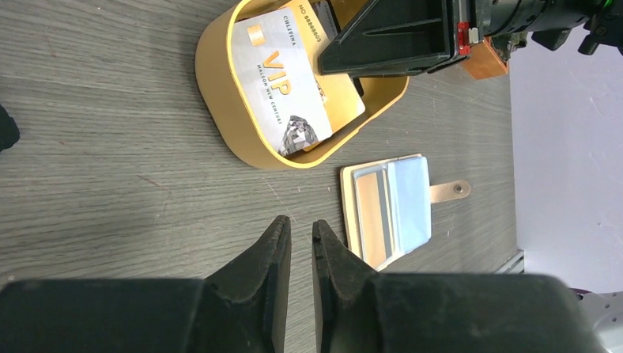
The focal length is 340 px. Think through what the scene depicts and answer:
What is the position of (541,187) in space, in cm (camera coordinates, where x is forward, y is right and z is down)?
(70.0, 47.0, 2.4)

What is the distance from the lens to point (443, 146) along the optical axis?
0.46 meters

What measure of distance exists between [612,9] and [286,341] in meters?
0.30

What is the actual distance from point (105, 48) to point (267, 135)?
0.314ft

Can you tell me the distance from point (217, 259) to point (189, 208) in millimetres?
36

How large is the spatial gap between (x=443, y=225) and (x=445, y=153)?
96mm

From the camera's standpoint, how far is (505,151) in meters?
0.68

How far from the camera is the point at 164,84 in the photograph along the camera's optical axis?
18.7 centimetres

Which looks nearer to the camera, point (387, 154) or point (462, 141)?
point (387, 154)

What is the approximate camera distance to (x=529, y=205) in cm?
71.6

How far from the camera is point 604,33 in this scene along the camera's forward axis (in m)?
0.22

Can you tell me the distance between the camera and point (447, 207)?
0.46 metres

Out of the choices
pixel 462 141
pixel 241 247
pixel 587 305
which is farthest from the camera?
pixel 462 141

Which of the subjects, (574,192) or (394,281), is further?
(574,192)

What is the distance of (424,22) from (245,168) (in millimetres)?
146

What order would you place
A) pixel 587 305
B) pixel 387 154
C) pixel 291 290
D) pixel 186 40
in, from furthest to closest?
1. pixel 587 305
2. pixel 387 154
3. pixel 291 290
4. pixel 186 40

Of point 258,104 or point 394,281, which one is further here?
point 258,104

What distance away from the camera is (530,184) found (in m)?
0.71

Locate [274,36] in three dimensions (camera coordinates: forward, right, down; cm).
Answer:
(21.2, -2.3, -8.7)

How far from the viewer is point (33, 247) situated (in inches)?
5.61

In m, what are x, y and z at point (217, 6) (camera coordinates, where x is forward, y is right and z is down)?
(0.213, -0.059, -0.106)

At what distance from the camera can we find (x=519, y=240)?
0.73m

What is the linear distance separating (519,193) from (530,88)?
217 millimetres
